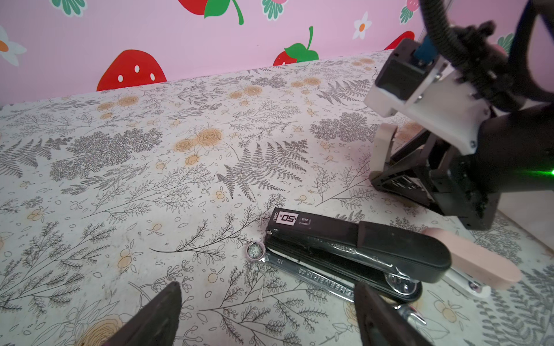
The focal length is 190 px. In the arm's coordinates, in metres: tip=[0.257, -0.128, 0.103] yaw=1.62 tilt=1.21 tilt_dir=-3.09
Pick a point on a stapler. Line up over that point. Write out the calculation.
Stapler: pixel (359, 245)
Going straight down, the gripper lands at: (268, 328)
Gap right in the picture: about 0.074 m
Gap up in the picture: about 0.043 m
Picture right, in the arm's axes = (cos(yaw), sin(yaw)) = (cos(1.62), sin(1.62)) = (-0.049, 0.999)
Picture up, in the arm's axes = (-sin(yaw), cos(yaw)) = (-0.999, -0.049)
Move = gap right * picture right + gap up * picture up = 0.074 * (-0.049, 0.999) + 0.043 * (-0.999, -0.049) = (-0.047, 0.072) m
New position = tip + move = (0.257, -0.128) + (-0.047, 0.072) = (0.210, -0.056) m
Length of the move = sqrt((-0.047)^2 + 0.072^2) = 0.086 m
Lined up before the move (within 0.02 m)? 0.086 >= 0.02, so no
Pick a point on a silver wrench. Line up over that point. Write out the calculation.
Silver wrench: pixel (299, 271)
Going straight down, the gripper lands at: (268, 328)
Gap right in the picture: about 0.031 m
Gap up in the picture: about 0.041 m
Picture right, in the arm's axes = (cos(yaw), sin(yaw)) = (cos(1.62), sin(1.62)) = (-0.049, 0.999)
Picture up, in the arm's axes = (-sin(yaw), cos(yaw)) = (-0.999, -0.049)
Move = gap right * picture right + gap up * picture up = 0.031 * (-0.049, 0.999) + 0.041 * (-0.999, -0.049) = (-0.042, 0.029) m
New position = tip + move = (0.257, -0.128) + (-0.042, 0.029) = (0.215, -0.099) m
Length of the move = sqrt((-0.042)^2 + 0.029^2) = 0.051 m
Lined up before the move (within 0.02 m)? 0.051 >= 0.02, so no
